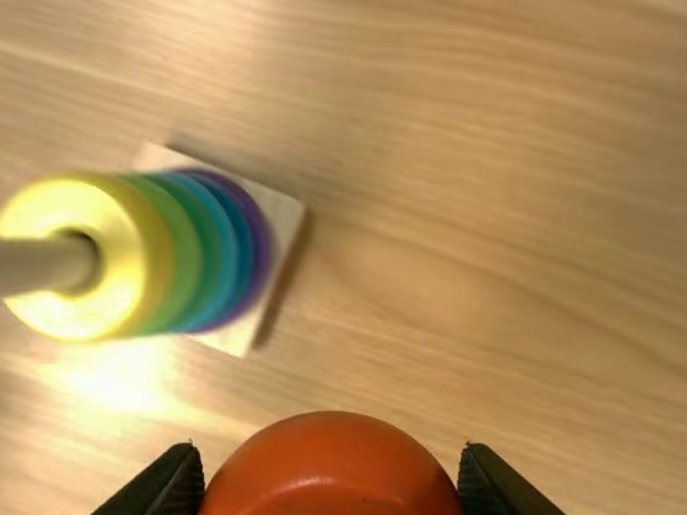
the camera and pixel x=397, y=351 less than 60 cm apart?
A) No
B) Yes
B) Yes
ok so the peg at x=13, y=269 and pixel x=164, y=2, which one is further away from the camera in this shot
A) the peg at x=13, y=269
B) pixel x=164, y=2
B) pixel x=164, y=2
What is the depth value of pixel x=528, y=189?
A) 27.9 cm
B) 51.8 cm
A) 27.9 cm
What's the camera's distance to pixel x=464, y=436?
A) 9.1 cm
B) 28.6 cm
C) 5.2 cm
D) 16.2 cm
B) 28.6 cm
